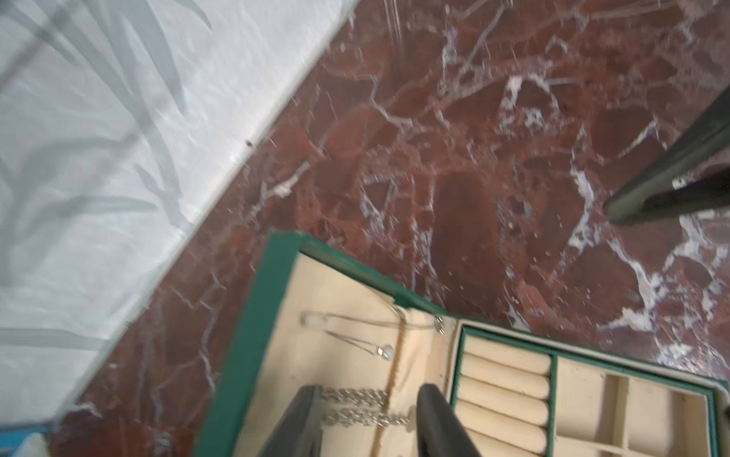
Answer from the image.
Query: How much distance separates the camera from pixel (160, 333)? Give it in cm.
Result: 39.0 centimeters
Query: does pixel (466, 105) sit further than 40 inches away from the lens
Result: No
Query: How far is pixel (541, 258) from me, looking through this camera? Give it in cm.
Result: 29.2 centimeters
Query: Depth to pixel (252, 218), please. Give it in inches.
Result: 16.5 inches
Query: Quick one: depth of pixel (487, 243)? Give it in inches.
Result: 12.3 inches
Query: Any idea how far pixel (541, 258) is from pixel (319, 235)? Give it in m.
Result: 0.257 meters
